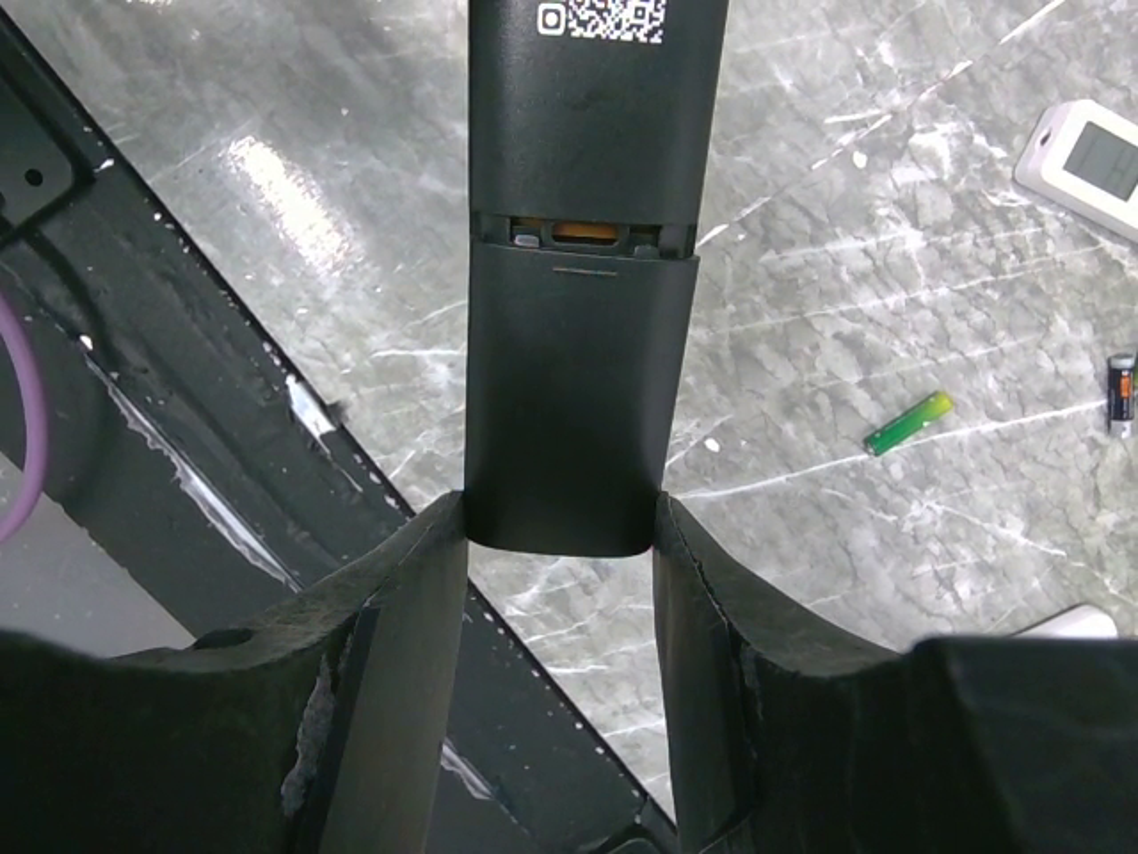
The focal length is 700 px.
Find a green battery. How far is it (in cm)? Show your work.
Pixel: (937, 404)
Edges: (868, 451), (948, 397)
Span in pixels = sqrt((948 - 868)^2 + (451 - 397)^2) = 97 px
Real span: about 4.6 cm
Depth = focal length * real span / span in pixels = 700 * 4.6 / 97 = 33.2 cm
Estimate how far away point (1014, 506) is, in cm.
36.6
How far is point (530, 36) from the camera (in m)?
0.105
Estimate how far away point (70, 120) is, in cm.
26.5
